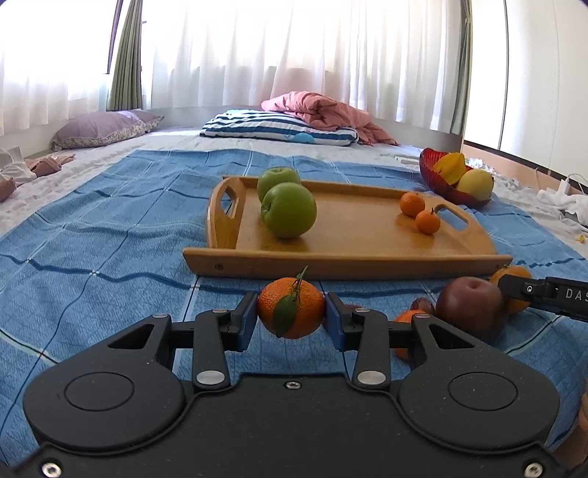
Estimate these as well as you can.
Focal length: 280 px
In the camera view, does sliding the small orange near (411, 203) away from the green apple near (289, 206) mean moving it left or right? right
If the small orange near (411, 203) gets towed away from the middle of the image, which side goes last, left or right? left
